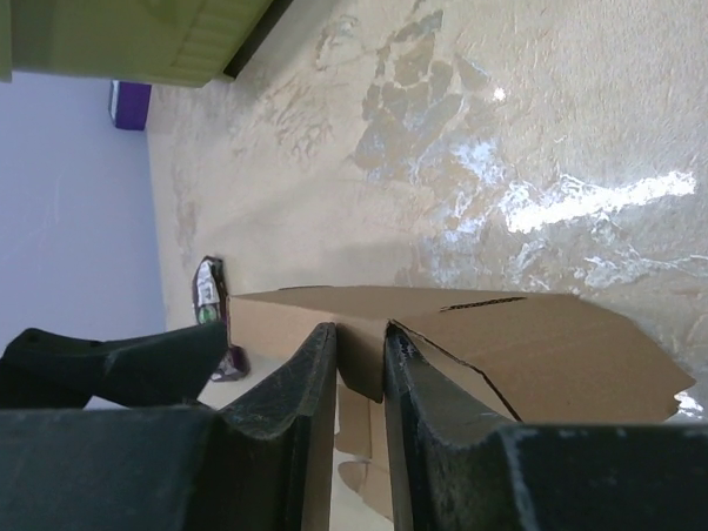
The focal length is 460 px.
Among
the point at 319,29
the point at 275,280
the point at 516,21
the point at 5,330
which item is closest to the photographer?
the point at 516,21

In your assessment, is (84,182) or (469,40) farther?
(84,182)

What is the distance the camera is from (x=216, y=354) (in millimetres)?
255

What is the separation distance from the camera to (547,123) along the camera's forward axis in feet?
0.573

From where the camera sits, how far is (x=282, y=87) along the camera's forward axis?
340mm

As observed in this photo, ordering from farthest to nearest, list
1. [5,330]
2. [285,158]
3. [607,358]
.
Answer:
[5,330], [285,158], [607,358]

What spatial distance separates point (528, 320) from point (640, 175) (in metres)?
0.060

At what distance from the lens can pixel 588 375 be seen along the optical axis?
13.0 centimetres

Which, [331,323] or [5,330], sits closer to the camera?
[331,323]

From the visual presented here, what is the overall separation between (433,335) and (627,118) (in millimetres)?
99

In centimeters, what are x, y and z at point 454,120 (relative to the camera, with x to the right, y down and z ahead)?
(4.6, -6.6, 21.2)

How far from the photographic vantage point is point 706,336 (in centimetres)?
13.6

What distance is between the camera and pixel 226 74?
0.406 metres

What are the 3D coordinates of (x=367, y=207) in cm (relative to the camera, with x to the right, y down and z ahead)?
(0.8, -3.3, 26.7)

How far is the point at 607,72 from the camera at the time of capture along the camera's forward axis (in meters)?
0.156

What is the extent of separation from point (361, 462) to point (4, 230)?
1.876ft

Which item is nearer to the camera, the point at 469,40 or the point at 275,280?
the point at 469,40

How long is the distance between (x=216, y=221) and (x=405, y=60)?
28.6cm

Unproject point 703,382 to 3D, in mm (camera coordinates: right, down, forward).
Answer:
(107, 36, 137)

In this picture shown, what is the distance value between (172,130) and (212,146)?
0.467ft

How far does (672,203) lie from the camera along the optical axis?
14.2 centimetres

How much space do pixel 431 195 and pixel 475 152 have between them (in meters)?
0.033

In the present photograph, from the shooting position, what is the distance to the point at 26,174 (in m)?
0.615
